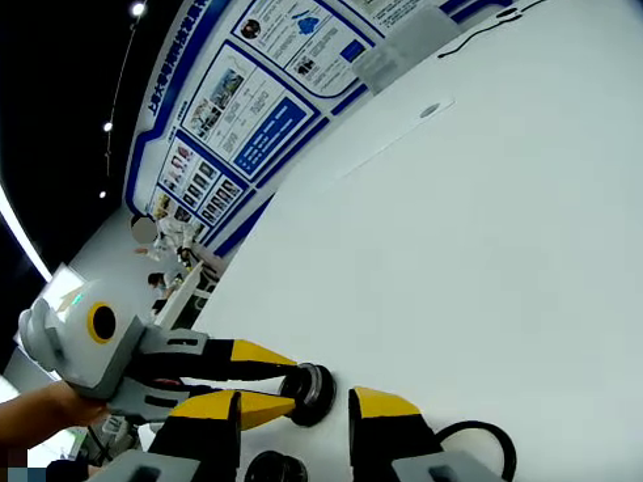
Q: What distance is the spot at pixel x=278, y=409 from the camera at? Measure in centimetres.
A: 14.4 cm
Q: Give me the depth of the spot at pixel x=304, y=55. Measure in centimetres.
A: 181.0 cm
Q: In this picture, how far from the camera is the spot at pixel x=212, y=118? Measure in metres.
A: 2.390 m
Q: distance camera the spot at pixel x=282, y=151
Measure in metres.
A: 2.534 m
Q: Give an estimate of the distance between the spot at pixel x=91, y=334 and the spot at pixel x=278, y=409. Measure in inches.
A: 5.1 in
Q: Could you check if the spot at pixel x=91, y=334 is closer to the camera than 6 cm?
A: No
